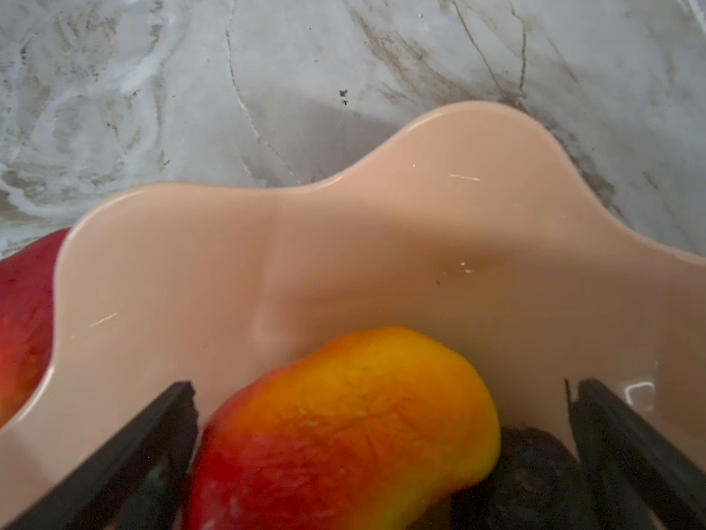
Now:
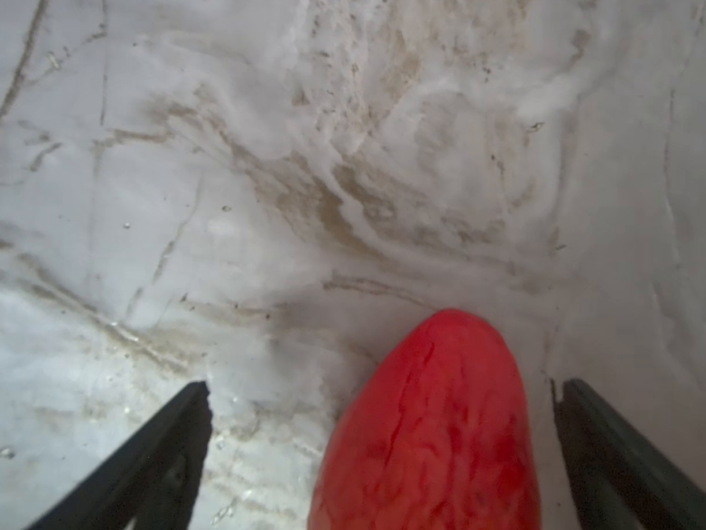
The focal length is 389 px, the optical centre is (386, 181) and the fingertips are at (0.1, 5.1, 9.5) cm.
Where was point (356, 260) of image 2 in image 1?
[23, 227]
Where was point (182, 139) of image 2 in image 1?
out of view
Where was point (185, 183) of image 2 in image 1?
out of view
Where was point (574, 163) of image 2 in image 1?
[166, 105]
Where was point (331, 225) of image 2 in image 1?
[3, 212]
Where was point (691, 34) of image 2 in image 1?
out of view
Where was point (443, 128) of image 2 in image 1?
[71, 120]
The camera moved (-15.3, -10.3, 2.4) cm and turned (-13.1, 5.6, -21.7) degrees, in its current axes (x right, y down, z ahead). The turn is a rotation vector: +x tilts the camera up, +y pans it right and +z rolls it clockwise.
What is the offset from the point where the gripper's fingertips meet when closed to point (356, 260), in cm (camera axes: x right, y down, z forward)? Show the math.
In image 1: (23, 227)
Lens distortion: small
Without the rotation = (23, 227) rotated by (13.1, -5.6, 21.7) degrees = (-45, -27)
Shift in x = -45 - 356 = -401 px
Pixels from centre = -45 - 386 = -431 px
Depth = (focal length * move right - pixels from centre * move ahead) / shift = (389 * (-15.3) - (-431) * 2.4) / (-401) = (-5951.7 - (-1034.4)) / (-401) = -4917.3 / (-401) = 12.3 cm
Right of the camera ≈ -0.9 cm
Down from the camera ≈ 2.3 cm
From the fingertips = (right, down, depth) - fingertips = (-0.9, 2.3, 12.3) - (0.1, 5.1, 9.5) = (-1.0, -2.8, 2.8) cm
Between the fingers? no
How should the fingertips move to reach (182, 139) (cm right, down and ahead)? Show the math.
In image 1: out of view, so can't triangulate
Estimated depth ≈ 11.8 cm
Right of the camera = (x - centre x) * depth / focal length = (182 - 386) * 11.8 / 389 = -6.2 cm
Down from the camera = (y - centre y) * depth / focal length = (139 - 181) * 11.8 / 389 = -1.3 cm
From the fingertips = (right, down, depth) - fingertips = (-6.2, -1.3, 11.8) - (0.1, 5.1, 9.5) = (-6.3, -6.4, 2.3) cm
Between the fingers? no
